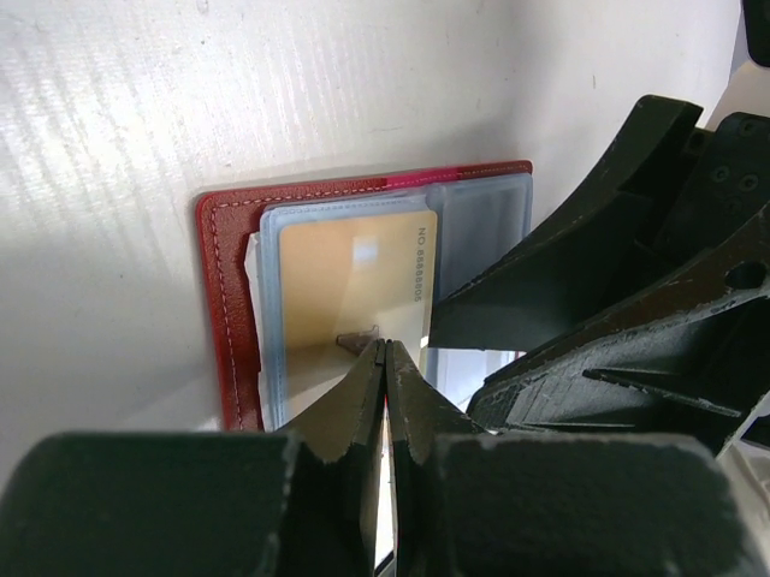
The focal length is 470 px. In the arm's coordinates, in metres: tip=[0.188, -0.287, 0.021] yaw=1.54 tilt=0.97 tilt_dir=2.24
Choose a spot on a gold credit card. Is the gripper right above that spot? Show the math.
Gold credit card: pixel (356, 275)
Spot straight below the gripper: (382, 350)
Gap right in the image: about -0.005 m
Gap up in the image: about 0.024 m
Image right, in the arm's axes = (cos(yaw), sin(yaw)) = (cos(1.54), sin(1.54)) = (0.031, 1.000)
Image up, in the arm's axes = (-sin(yaw), cos(yaw)) = (-1.000, 0.031)
Move = gap right * image right + gap up * image up = -0.005 * (0.031, 1.000) + 0.024 * (-1.000, 0.031) = (-0.024, -0.004) m
Goal = tip + move = (0.188, -0.287) + (-0.024, -0.004) = (0.164, -0.291) m
Distance to move = sqrt((-0.024)^2 + (-0.004)^2) = 0.024 m
Lined up (within 0.02 m)? 0.024 >= 0.02, so no
